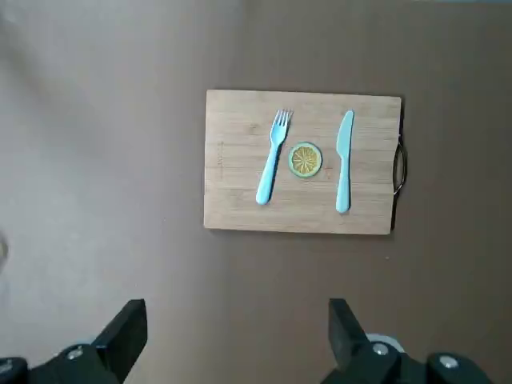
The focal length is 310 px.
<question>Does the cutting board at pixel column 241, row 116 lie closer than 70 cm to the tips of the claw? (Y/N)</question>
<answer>Y</answer>
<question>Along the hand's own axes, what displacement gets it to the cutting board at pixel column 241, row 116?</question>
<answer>left by 2.0 cm, then up by 14.3 cm, then forward by 39.9 cm</answer>
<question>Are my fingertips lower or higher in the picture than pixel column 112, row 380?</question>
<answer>higher</answer>
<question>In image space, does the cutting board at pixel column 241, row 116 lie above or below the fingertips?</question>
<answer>above</answer>
